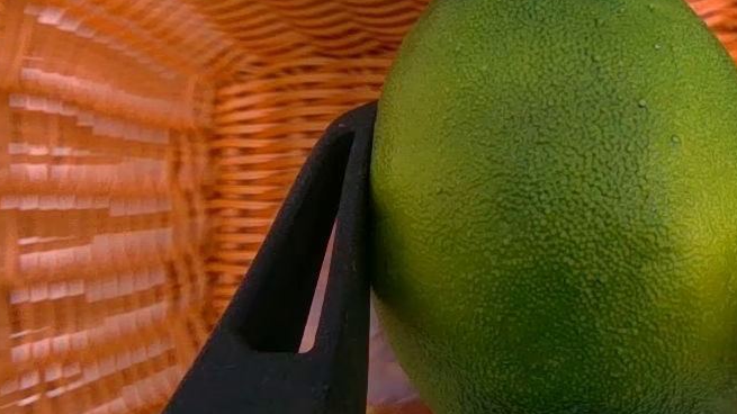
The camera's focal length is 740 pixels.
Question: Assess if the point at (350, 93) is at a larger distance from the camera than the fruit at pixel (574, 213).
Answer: yes

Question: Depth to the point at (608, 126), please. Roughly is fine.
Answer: 9 centimetres

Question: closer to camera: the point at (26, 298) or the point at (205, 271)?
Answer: the point at (26, 298)

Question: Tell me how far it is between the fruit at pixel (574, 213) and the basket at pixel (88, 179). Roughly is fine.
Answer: 18 centimetres

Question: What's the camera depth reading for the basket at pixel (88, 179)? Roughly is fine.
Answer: 24 centimetres

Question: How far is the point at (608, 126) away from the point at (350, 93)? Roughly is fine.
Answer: 17 centimetres

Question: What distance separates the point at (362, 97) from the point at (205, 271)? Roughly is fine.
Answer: 8 centimetres

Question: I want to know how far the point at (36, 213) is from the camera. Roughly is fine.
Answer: 22 centimetres

